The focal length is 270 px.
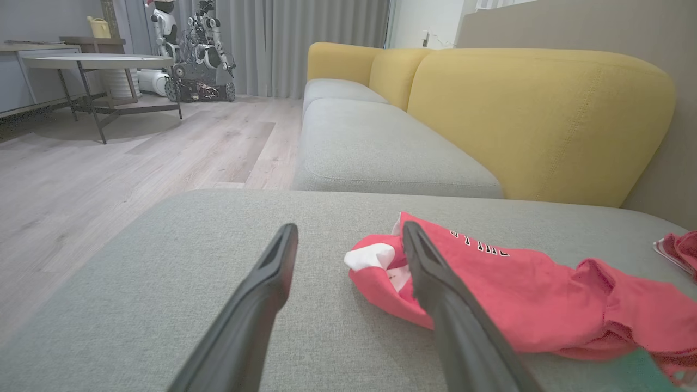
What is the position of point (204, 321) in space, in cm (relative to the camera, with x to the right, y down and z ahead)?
(-13.0, 10.3, 23.6)

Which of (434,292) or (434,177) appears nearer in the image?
(434,292)

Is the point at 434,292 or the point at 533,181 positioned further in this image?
the point at 533,181

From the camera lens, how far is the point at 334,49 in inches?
103.43

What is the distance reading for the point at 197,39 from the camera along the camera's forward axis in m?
2.788

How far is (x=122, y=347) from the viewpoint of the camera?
211 mm

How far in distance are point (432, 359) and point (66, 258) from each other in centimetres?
107.4

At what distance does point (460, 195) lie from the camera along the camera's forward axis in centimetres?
68.5

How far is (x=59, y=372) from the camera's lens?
190 millimetres

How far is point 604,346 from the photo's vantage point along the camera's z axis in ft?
0.701

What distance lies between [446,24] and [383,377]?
87.50 inches

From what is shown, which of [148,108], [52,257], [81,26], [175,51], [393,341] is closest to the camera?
[393,341]

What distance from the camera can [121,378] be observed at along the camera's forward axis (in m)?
0.191

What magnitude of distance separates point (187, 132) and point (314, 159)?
64.18 inches

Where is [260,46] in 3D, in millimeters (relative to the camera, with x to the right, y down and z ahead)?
(-1099, -2018, 3252)

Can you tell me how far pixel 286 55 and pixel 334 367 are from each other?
12.576 feet

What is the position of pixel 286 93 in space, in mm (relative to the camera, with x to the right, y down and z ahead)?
(-838, -1545, 3556)

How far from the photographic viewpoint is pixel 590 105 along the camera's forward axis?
568 mm

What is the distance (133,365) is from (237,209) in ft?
0.787

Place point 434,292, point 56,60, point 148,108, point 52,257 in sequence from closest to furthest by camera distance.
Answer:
point 434,292
point 52,257
point 56,60
point 148,108

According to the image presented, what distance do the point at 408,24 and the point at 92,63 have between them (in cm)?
250.4

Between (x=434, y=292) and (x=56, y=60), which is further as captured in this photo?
(x=56, y=60)

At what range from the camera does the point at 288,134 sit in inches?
80.91
